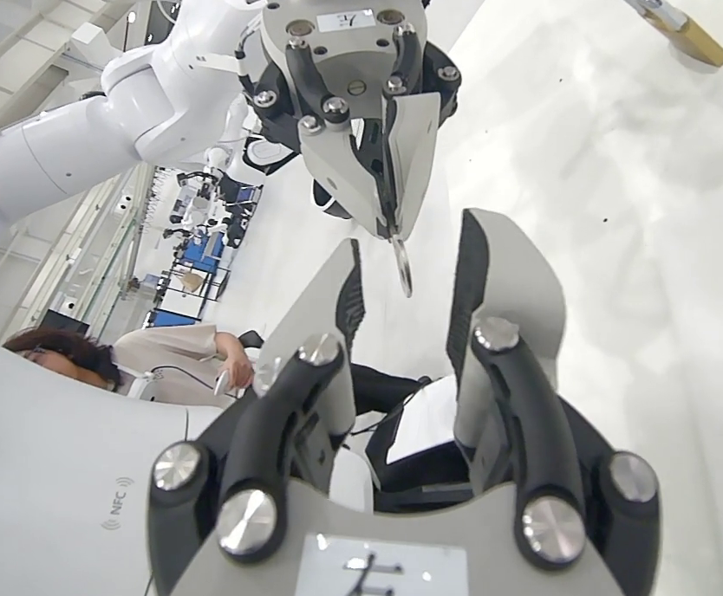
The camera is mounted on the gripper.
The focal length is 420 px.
### Quick one: depth of the spot at <290, 363>?
The spot at <290, 363> appears at a camera distance of 9.0 cm.

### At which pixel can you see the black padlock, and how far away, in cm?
I can't spot any black padlock.

### Range to the spot at <129, 457>?
The distance between the lens and the spot at <129, 457> is 38.0 cm.

### Tell me the distance from the camera to the brass padlock.
The brass padlock lies at roughly 17.6 cm from the camera.

